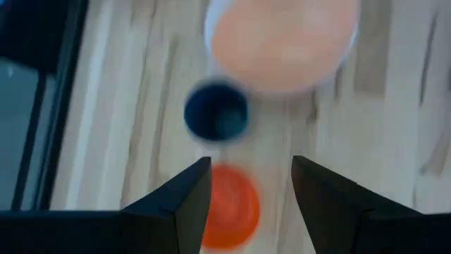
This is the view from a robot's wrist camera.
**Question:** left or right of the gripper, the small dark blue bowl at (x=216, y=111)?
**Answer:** left

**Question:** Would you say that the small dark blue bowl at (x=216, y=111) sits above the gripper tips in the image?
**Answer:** yes

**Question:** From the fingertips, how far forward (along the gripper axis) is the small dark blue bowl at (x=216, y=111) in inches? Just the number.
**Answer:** 8.7

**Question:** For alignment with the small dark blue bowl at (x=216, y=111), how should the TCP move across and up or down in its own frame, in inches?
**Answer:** left 1.0 and down 1.3

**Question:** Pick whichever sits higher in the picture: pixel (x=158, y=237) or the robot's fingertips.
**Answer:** the robot's fingertips

